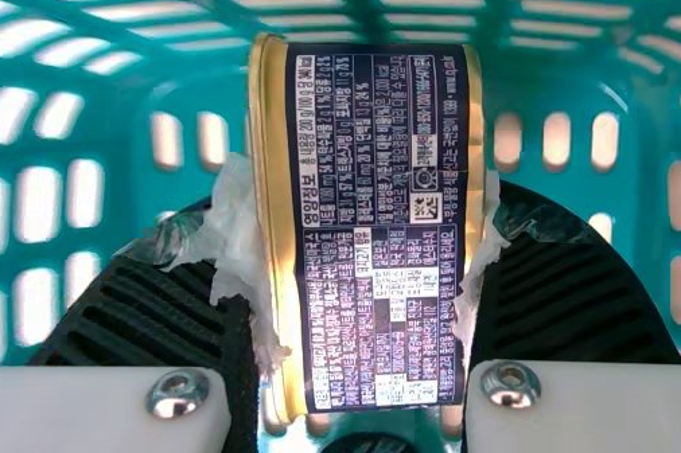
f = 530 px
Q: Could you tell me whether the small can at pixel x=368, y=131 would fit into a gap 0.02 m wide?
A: no
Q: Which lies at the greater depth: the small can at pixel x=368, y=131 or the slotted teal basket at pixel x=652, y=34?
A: the slotted teal basket
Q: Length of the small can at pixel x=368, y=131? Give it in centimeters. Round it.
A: 8 cm
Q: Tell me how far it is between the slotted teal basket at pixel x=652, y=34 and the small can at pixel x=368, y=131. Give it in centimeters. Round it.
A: 8 cm
